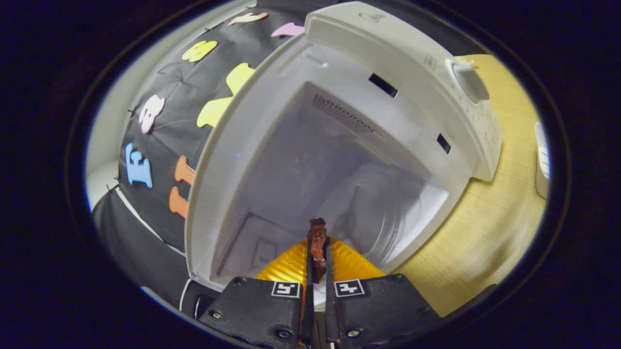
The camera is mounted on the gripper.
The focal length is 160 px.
| camera-to-pixel (410,258) distance (millimetres) | 180 |
| camera-to-pixel (202,131) distance (millimetres) | 493 |
| camera-to-pixel (407,266) distance (millimetres) | 172 |
| camera-to-pixel (192,110) distance (millimetres) | 463 |
| camera-to-pixel (436,230) distance (millimetres) | 170 |
| camera-to-pixel (419,258) distance (millimetres) | 166 |
| pixel (336,270) camera range (millimetres) | 82 |
